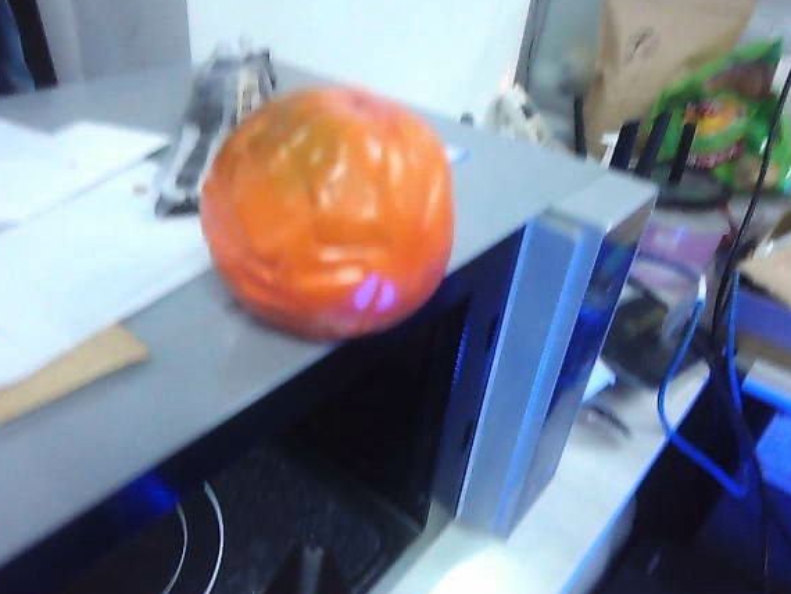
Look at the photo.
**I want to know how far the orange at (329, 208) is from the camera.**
162 mm

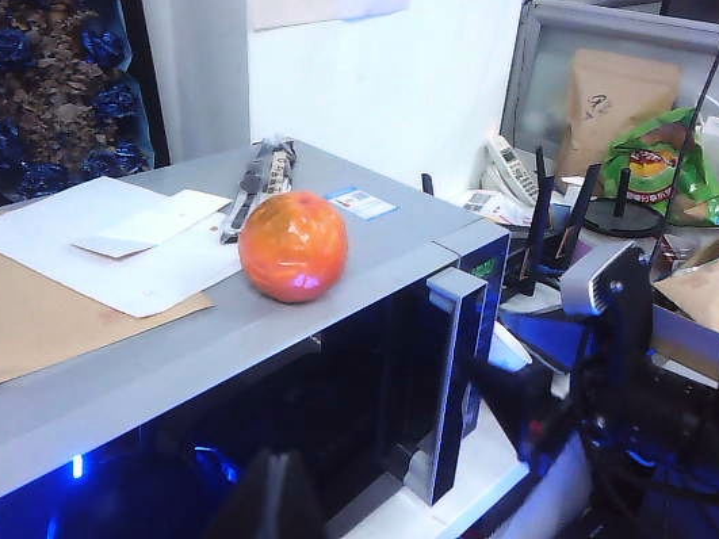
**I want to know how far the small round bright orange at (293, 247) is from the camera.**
404 mm

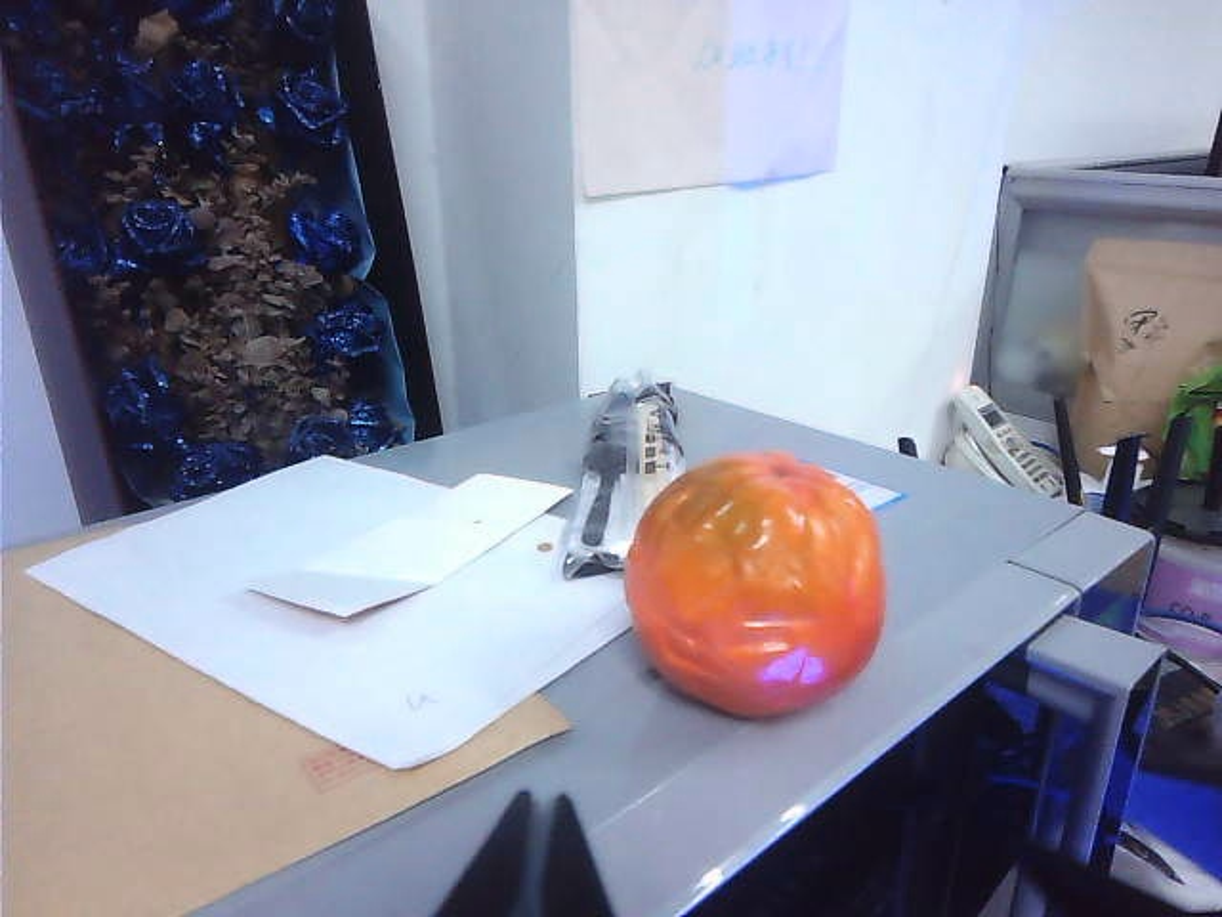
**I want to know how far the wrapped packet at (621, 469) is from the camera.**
425 mm

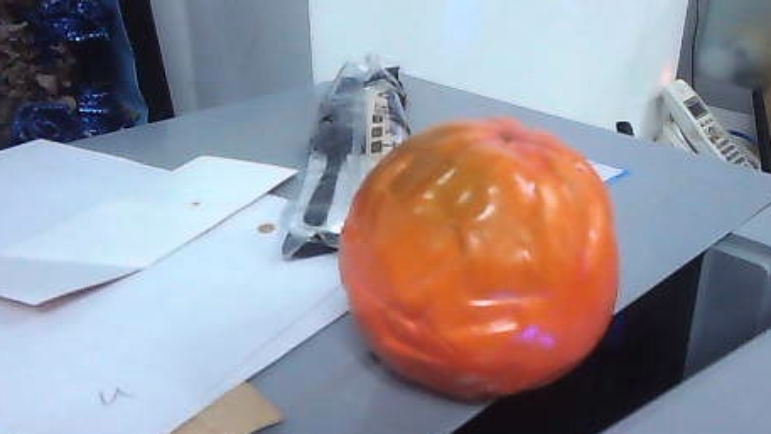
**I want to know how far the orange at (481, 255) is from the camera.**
183 mm

